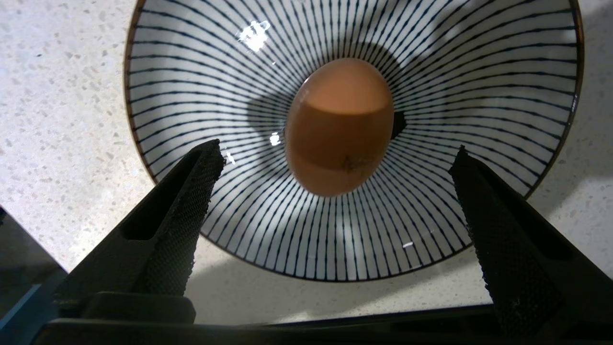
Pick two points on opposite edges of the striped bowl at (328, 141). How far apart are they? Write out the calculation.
Real size ≈ 18.5 cm
Edge pixels: (135, 141), (562, 141)
Apparent size = 562 - 135 = 427 px
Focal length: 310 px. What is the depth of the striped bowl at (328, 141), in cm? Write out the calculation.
Depth = focal length · real size / apparent size = 310 · 18.5 / 427 = 13.4 cm
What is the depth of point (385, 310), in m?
0.260
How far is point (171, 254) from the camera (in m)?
0.085
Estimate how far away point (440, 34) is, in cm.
12.8
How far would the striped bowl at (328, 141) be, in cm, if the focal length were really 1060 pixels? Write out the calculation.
Depth = focal length · real size / apparent size = 1060 · 18.5 / 427 = 45.9 cm
